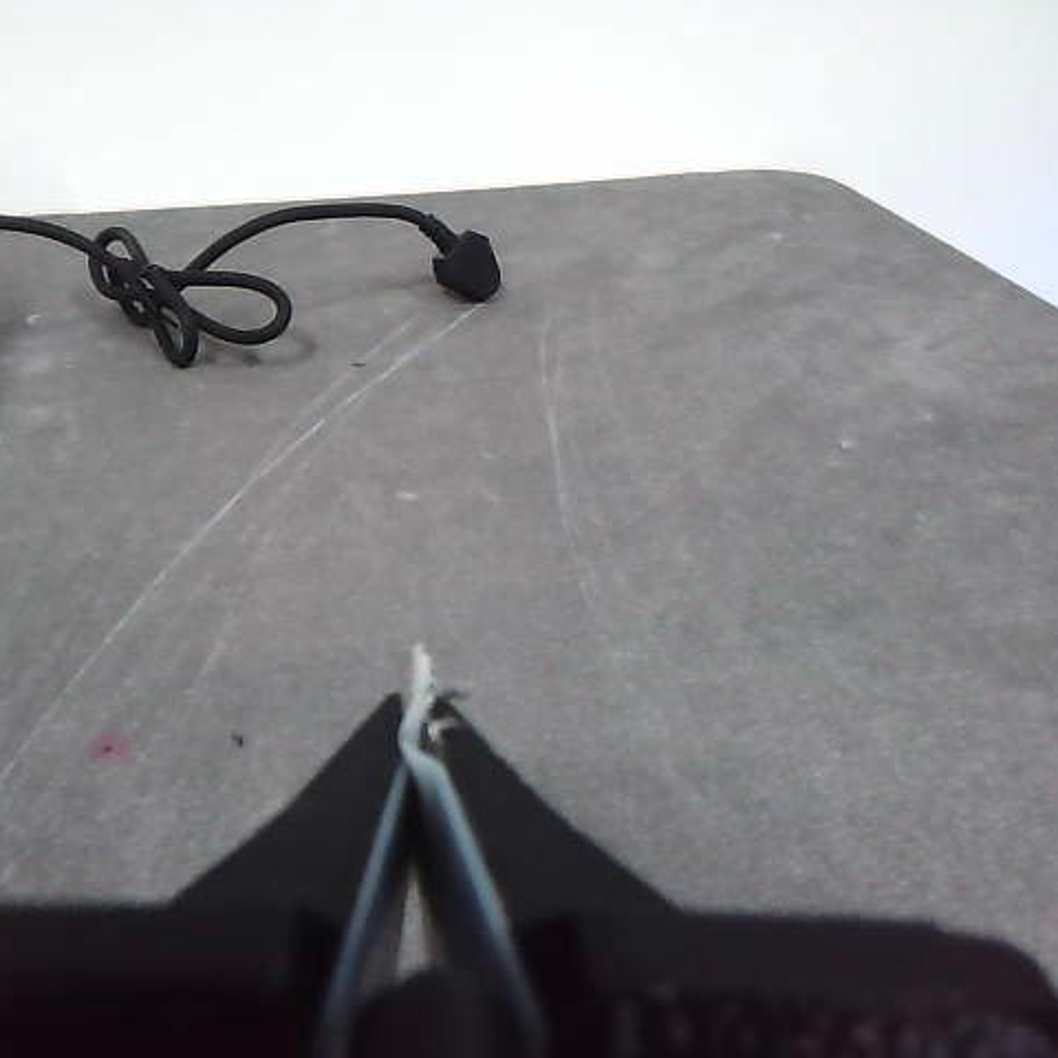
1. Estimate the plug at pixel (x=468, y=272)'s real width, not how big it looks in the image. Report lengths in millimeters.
34 mm
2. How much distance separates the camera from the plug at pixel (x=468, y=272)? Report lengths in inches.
21.6 in
